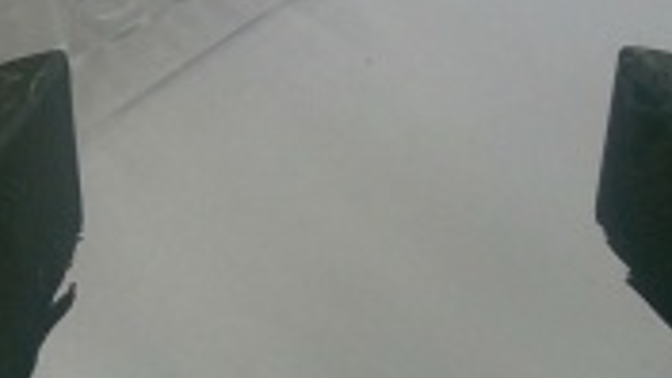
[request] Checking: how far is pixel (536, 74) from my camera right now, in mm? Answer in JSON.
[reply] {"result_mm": 266}
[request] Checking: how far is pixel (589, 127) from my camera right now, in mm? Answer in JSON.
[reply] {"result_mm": 252}
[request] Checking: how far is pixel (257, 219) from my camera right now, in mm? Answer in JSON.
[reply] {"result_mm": 225}
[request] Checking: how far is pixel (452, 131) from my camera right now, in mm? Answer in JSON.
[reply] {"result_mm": 249}
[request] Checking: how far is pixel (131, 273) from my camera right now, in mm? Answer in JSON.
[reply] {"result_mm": 213}
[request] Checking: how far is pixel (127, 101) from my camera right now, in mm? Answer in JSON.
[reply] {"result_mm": 250}
